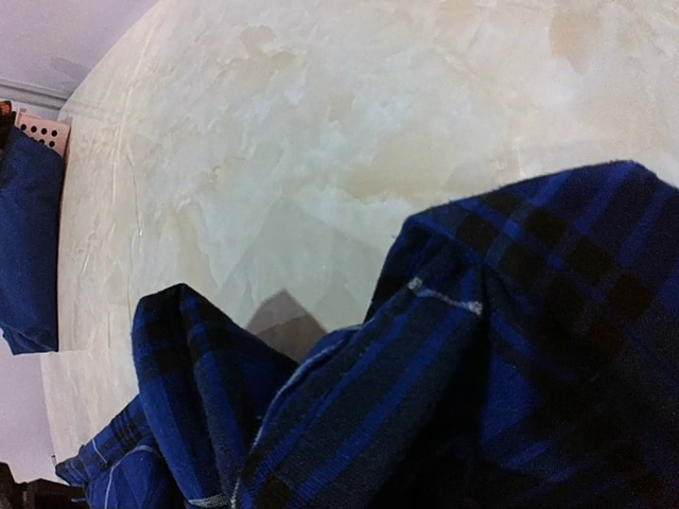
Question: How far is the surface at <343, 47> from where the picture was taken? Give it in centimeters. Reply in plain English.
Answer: That's 11.7 centimeters.

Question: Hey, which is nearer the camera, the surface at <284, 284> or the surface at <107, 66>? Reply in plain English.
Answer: The surface at <284, 284> is nearer the lens.

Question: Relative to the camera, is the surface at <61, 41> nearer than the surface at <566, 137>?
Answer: no

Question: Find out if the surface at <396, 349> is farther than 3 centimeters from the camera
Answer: yes

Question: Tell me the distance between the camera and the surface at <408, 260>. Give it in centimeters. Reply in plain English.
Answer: I'd estimate 8.9 centimeters.

